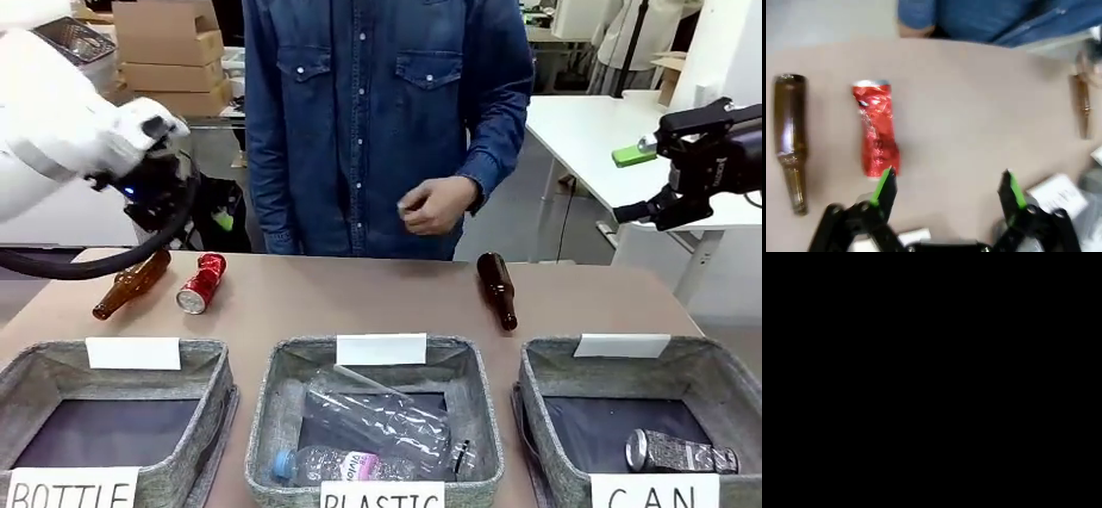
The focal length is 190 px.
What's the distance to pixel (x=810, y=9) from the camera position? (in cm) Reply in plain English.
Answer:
The distance between the camera and pixel (x=810, y=9) comes out to 87.5 cm.
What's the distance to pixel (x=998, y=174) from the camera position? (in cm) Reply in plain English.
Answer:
The distance between the camera and pixel (x=998, y=174) comes out to 36.1 cm.
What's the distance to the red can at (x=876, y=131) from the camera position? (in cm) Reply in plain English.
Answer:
The distance between the camera and the red can at (x=876, y=131) comes out to 23.5 cm.
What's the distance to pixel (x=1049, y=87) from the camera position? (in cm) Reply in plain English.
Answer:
The distance between the camera and pixel (x=1049, y=87) comes out to 42.0 cm.
